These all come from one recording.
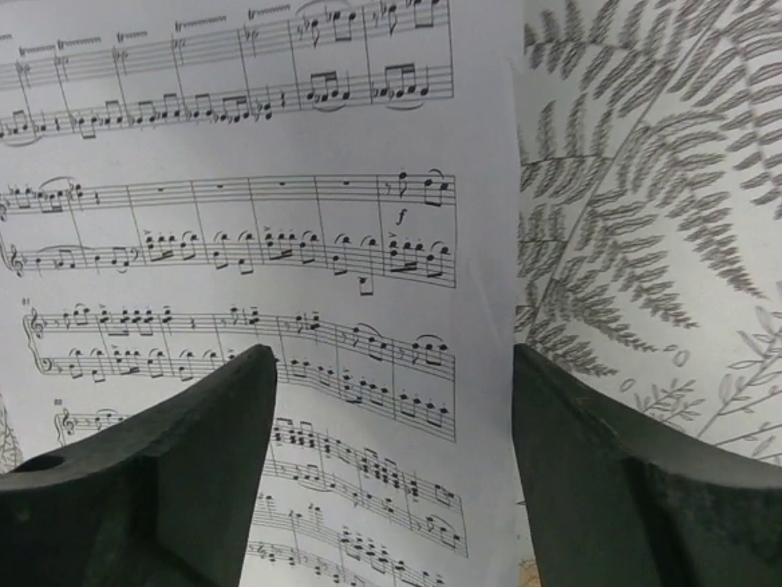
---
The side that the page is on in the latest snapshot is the left.
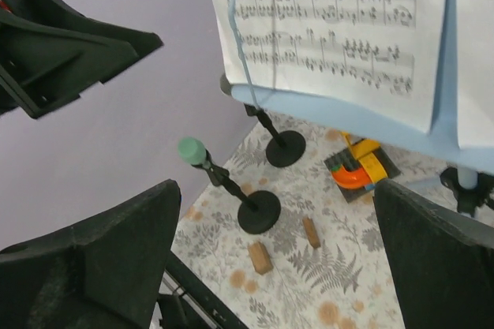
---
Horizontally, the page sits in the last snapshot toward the right.
